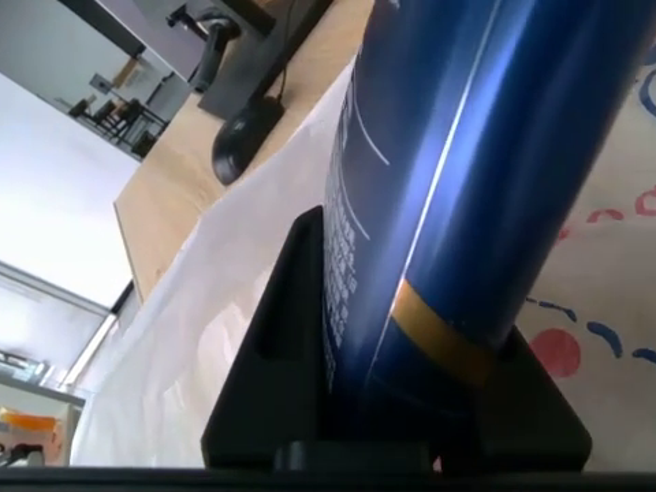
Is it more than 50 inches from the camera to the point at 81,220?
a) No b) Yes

b

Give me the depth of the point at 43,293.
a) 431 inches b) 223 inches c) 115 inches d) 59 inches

c

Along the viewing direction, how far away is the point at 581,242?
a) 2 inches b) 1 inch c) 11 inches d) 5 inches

d

